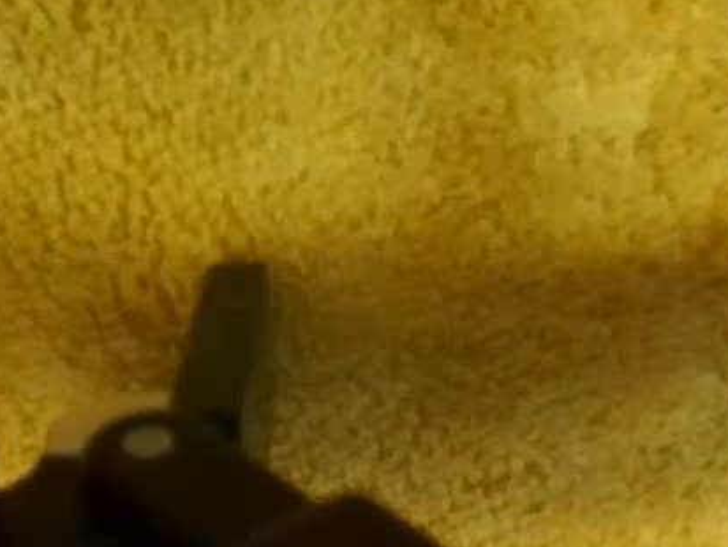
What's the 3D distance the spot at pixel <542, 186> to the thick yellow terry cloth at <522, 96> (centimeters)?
1.2 cm
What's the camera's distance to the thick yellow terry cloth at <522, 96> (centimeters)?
15.9 cm
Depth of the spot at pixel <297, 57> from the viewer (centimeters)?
15.6 cm
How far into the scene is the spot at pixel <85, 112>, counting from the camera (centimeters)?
15.7 cm
